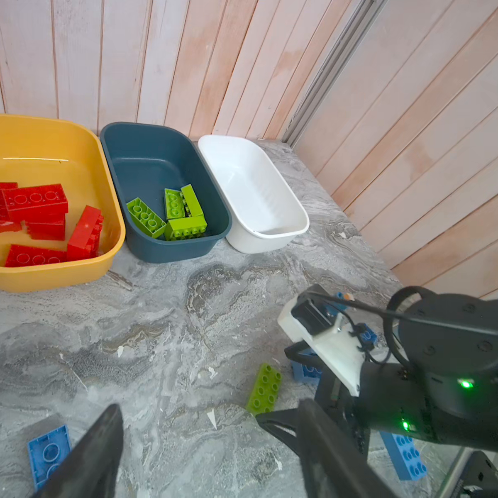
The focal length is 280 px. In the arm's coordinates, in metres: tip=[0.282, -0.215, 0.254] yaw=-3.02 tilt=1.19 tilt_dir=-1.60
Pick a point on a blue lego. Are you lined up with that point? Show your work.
Blue lego: at (47, 448)
Where the gripper would land if it went straight down: (124, 470)
Offset right in the image: about -0.071 m
Offset up in the image: about 0.012 m
Image right, in the arm's axes = (cos(yaw), sin(yaw)) = (cos(-3.02), sin(-3.02)) = (-0.993, -0.121)
Image up, in the arm's axes = (-sin(yaw), cos(yaw)) = (0.121, -0.993)
Move = offset right * image right + offset up * image up = -0.071 * (-0.993, -0.121) + 0.012 * (0.121, -0.993) = (0.072, -0.003) m
New position = tip + move = (0.282, -0.215) + (0.072, -0.003) = (0.354, -0.218) m
Length of the move = sqrt(0.072^2 + (-0.003)^2) = 0.072 m
Lined up (within 0.02 m)? 0.072 >= 0.02, so no
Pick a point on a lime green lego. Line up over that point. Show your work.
Lime green lego: at (260, 403)
Where the gripper would land if it went straight down: (124, 470)
Offset right in the image: about 0.151 m
Offset up in the image: about 0.066 m
Image right, in the arm's axes = (cos(yaw), sin(yaw)) = (cos(-3.02), sin(-3.02)) = (-0.993, -0.121)
Image up, in the arm's axes = (-sin(yaw), cos(yaw)) = (0.121, -0.993)
Move = offset right * image right + offset up * image up = 0.151 * (-0.993, -0.121) + 0.066 * (0.121, -0.993) = (-0.142, -0.084) m
New position = tip + move = (0.282, -0.215) + (-0.142, -0.084) = (0.140, -0.299) m
Length of the move = sqrt((-0.142)^2 + (-0.084)^2) = 0.165 m
Already lined up (within 0.02 m)? 0.165 >= 0.02, so no
